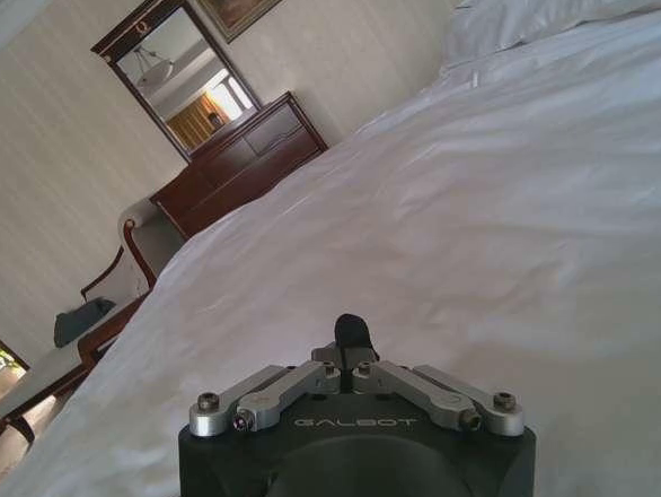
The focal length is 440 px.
| depth reading for the spot at pixel x=322, y=208 | 740 mm. |
| depth reading for the spot at pixel x=254, y=59 | 3071 mm. |
| depth reading for the spot at pixel x=6, y=154 | 3207 mm. |
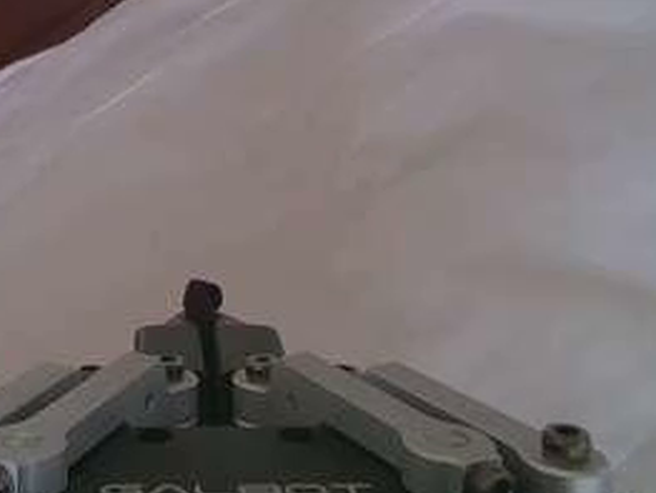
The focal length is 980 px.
| depth reading for the spot at pixel x=279, y=13 | 759 mm. |
| depth reading for the spot at pixel x=399, y=106 | 488 mm. |
| depth reading for the spot at pixel x=499, y=83 | 453 mm. |
